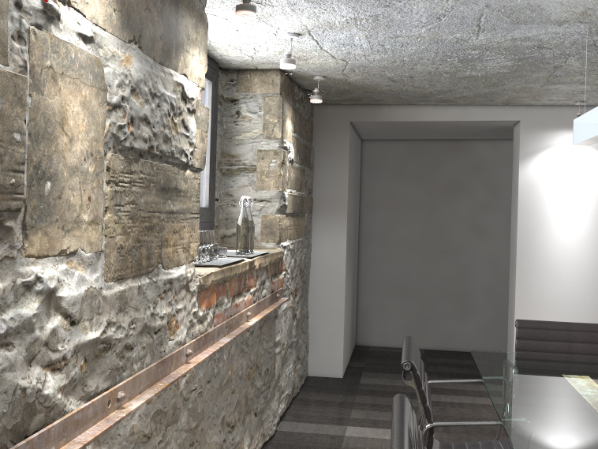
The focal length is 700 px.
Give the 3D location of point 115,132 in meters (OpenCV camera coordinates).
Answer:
(-0.47, -0.23, 1.78)

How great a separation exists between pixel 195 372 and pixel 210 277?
0.35m

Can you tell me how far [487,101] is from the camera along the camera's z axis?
202 inches

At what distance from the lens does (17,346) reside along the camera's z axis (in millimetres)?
1361

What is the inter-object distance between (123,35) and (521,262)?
4.14 m

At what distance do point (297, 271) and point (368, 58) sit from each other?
5.39 feet

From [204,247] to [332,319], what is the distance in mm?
2748

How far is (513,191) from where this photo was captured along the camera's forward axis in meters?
5.54

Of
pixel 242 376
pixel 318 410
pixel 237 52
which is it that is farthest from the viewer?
pixel 318 410

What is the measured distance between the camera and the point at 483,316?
21.9 feet

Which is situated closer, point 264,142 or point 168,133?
point 168,133

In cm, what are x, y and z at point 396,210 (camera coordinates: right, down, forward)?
(94, -14, 678)

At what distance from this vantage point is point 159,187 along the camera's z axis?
7.01 ft

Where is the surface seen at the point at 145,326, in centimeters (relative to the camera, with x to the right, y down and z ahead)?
(-44, 29, 203)

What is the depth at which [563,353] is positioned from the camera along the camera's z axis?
10.3 ft

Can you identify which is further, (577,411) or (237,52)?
(237,52)

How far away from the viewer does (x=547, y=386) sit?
250cm

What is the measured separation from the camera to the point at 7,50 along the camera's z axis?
1.32 m

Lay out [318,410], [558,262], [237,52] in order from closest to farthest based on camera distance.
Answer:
[237,52] → [318,410] → [558,262]

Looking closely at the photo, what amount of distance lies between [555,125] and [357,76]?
1.82 metres

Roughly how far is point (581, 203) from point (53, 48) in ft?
15.0

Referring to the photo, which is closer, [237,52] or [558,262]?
[237,52]

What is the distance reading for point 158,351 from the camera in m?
2.16
